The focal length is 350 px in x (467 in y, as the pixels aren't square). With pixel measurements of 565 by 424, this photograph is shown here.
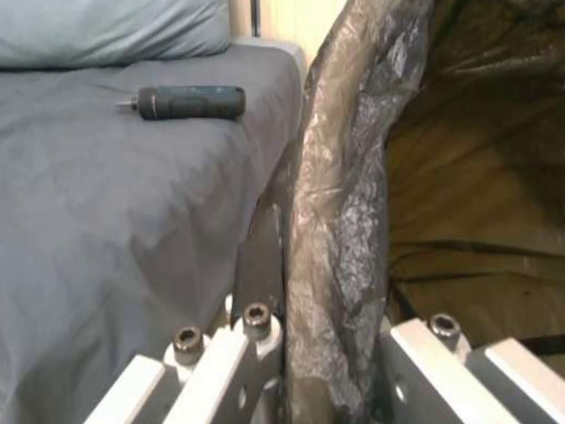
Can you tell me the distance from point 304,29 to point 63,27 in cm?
54.4

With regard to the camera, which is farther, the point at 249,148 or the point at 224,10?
the point at 224,10

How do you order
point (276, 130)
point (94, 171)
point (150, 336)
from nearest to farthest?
1. point (150, 336)
2. point (94, 171)
3. point (276, 130)

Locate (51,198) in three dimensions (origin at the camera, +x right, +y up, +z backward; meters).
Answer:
(-0.263, 0.012, -0.385)

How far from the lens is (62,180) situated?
16.29 inches

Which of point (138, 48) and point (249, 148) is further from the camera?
point (138, 48)

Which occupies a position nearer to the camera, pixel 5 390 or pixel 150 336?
pixel 5 390

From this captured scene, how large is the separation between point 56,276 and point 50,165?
186 millimetres

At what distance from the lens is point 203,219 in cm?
47.4

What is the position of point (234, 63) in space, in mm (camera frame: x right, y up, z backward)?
(-105, 236, -750)

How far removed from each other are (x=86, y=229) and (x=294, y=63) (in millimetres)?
587

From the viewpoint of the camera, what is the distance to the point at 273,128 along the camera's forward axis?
0.68 meters

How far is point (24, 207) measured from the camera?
369 millimetres

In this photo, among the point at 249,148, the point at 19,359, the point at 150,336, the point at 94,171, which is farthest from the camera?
the point at 249,148

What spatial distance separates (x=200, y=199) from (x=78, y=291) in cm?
18.7

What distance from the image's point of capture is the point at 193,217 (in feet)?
1.48

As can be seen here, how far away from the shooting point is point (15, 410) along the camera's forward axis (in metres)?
0.26

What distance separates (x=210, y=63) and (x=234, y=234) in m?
0.34

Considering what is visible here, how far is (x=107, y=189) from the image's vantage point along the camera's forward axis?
0.40m

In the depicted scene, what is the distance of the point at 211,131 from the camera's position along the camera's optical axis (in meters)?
0.54

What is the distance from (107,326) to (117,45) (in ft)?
1.86

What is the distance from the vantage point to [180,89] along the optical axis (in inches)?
21.74

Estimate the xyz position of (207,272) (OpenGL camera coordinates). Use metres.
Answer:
(-0.107, -0.065, -0.494)
